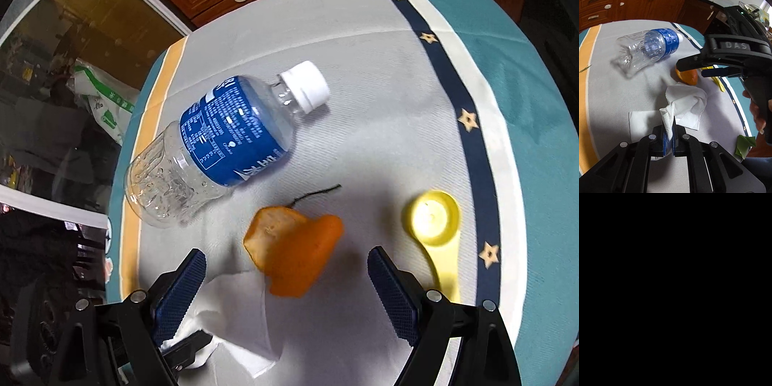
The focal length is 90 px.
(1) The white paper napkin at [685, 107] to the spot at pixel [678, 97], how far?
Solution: 1.9 cm
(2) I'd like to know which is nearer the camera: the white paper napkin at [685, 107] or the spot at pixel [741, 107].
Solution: the white paper napkin at [685, 107]
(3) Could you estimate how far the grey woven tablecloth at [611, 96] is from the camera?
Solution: 11.6 cm
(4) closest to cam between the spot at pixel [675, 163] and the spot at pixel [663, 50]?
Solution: the spot at pixel [675, 163]
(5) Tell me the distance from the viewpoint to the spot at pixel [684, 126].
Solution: 14.0 cm
